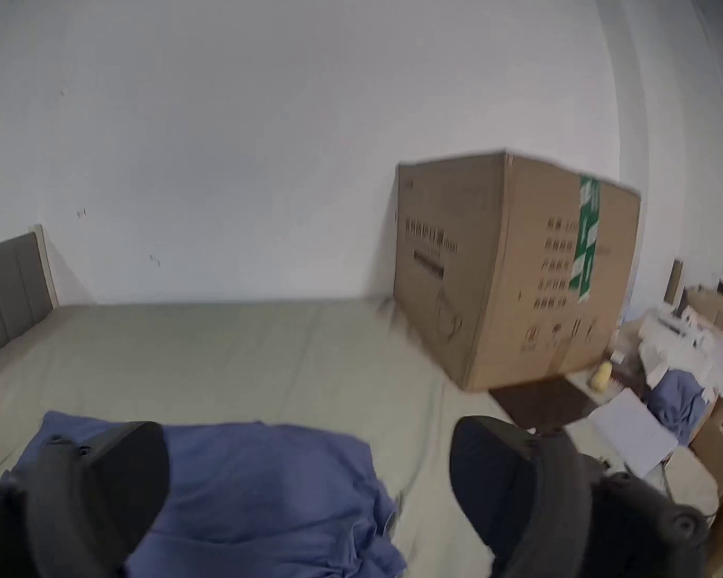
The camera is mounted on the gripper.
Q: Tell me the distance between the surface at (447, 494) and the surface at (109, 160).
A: Just about 1.386 m.
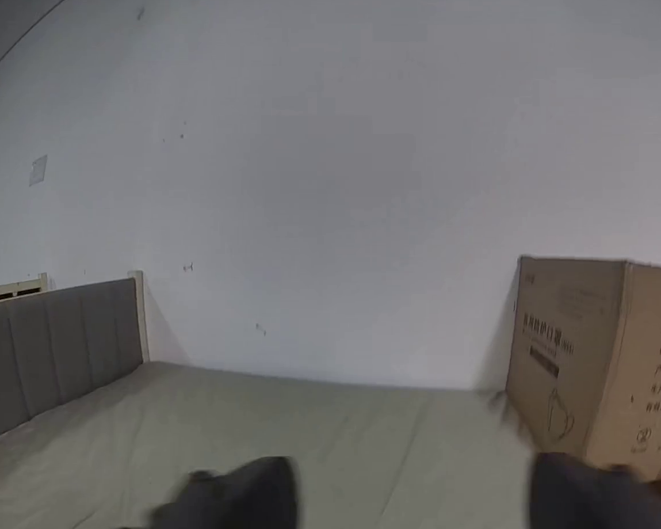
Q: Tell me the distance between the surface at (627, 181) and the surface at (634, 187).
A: Just about 0.039 m.
